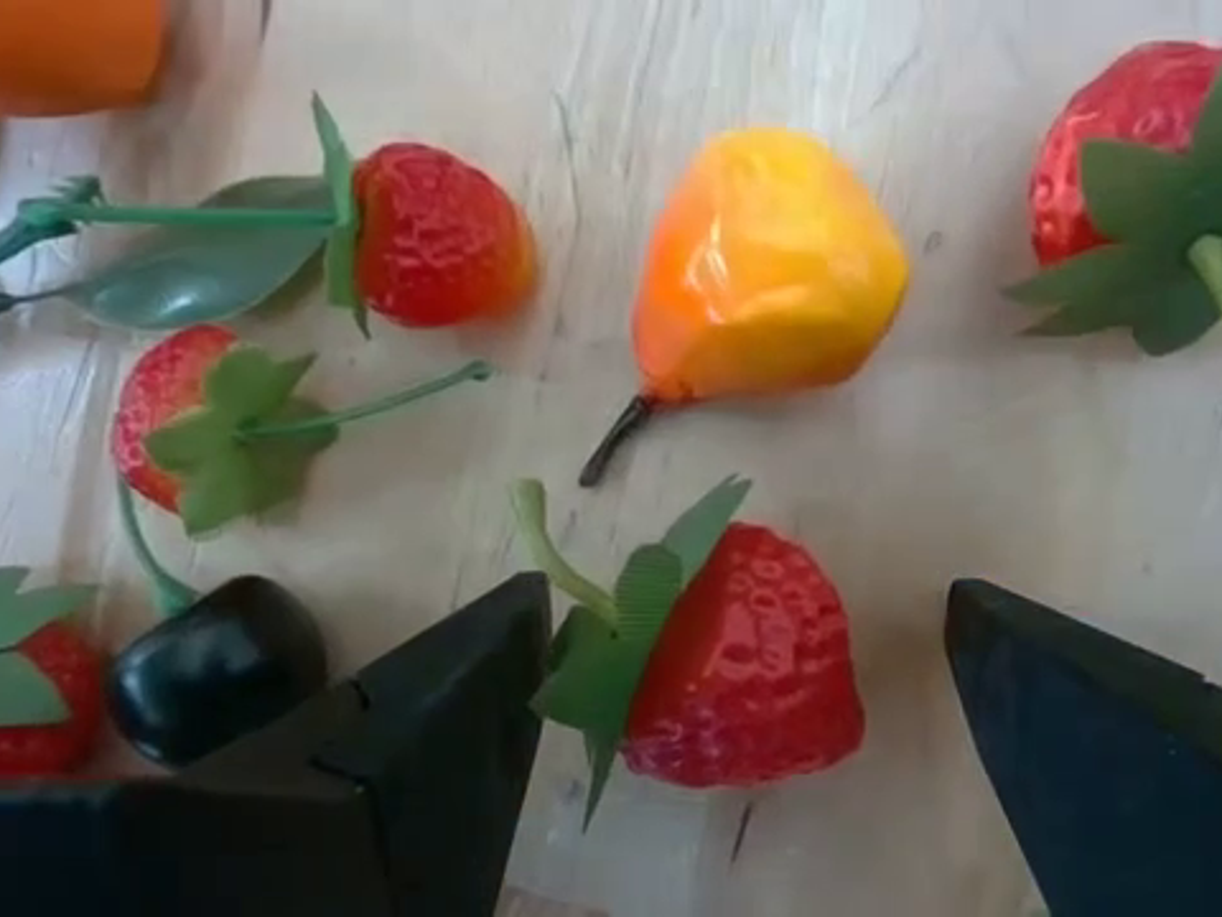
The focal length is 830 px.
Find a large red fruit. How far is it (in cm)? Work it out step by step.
Pixel: (747, 709)
Opposite edges: (721, 782), (813, 561)
Size in pixels = √((813 - 721)² + (782 - 561)²) = 239 px
Actual size ≈ 2.7 cm
Distance from the camera = focal length × actual size / size in pixels = 830 × 2.7 / 239 = 9.4 cm
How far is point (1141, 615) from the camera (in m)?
0.108
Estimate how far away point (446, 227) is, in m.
0.104
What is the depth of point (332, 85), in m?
0.121
